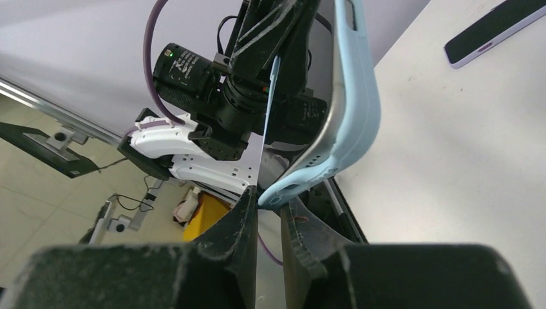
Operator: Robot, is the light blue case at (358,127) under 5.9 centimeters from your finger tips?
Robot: No
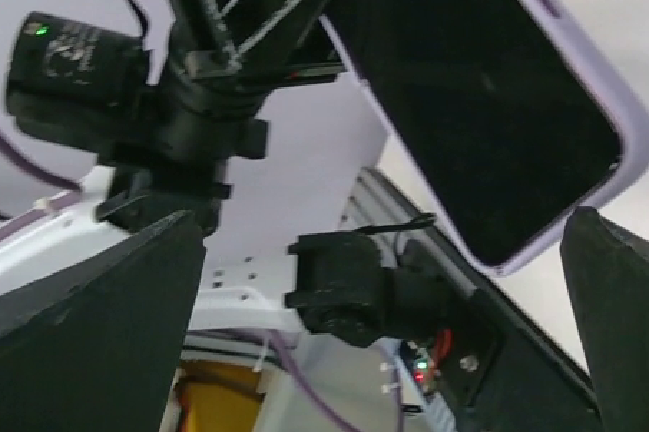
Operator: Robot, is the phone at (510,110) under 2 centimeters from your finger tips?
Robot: No
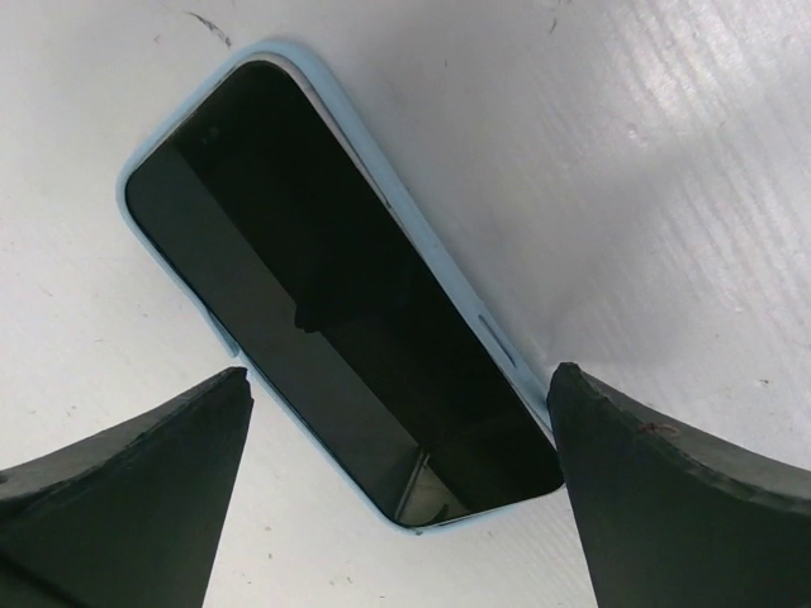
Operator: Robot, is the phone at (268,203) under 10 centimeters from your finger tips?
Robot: Yes
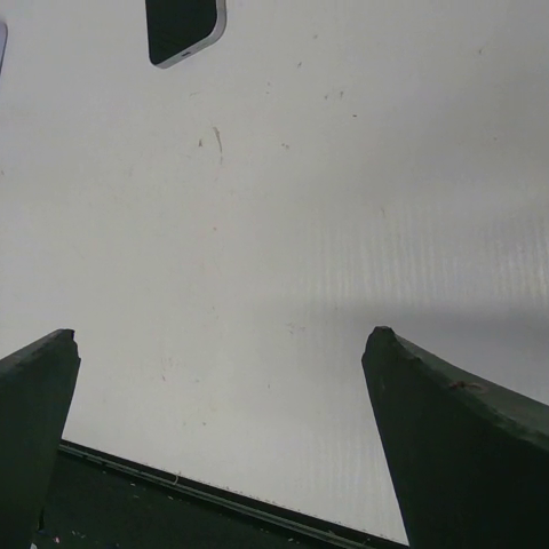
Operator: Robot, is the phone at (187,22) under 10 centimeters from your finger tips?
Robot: No
